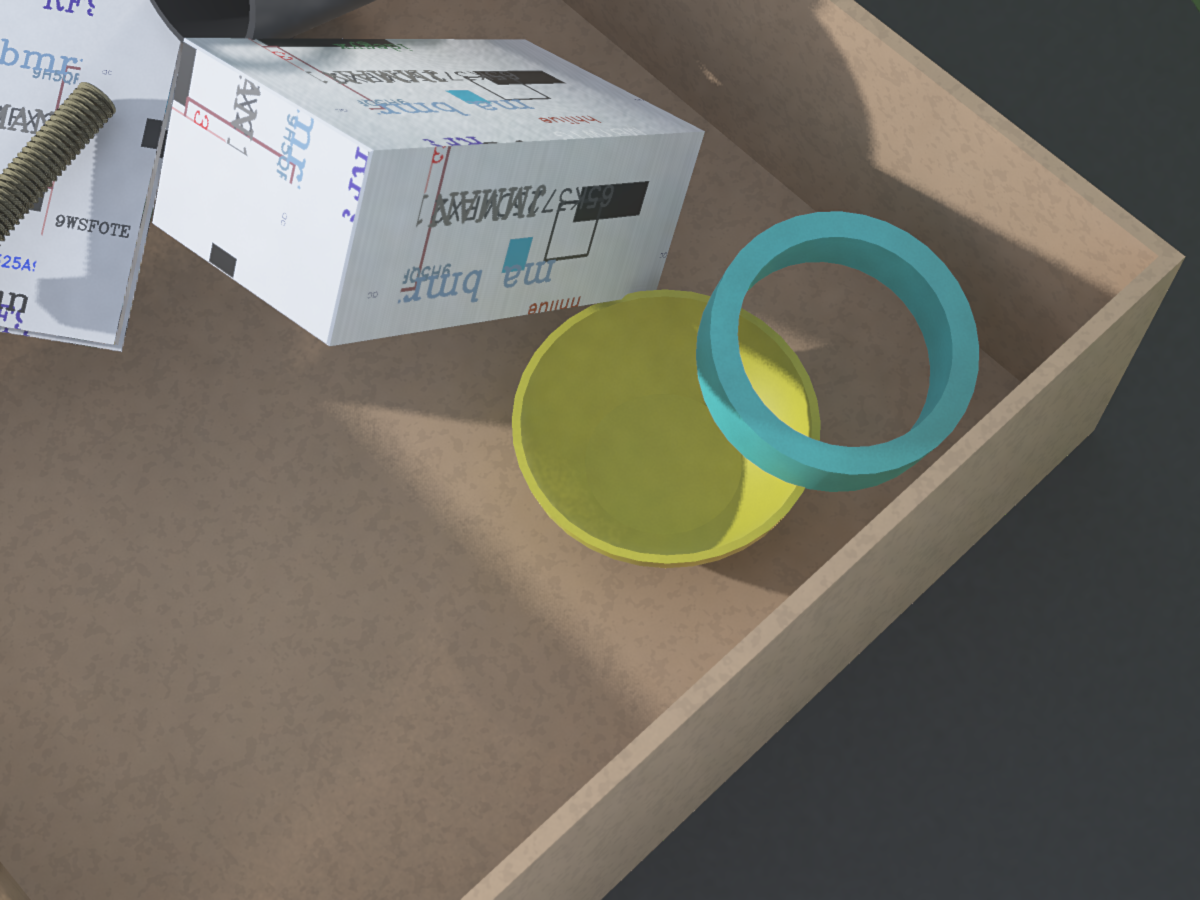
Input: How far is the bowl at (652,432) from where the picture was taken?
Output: 67.4 centimetres
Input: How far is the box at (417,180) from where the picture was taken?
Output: 55.1 centimetres
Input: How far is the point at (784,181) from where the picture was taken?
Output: 72.7 centimetres
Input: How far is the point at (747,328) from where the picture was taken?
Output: 66.1 centimetres
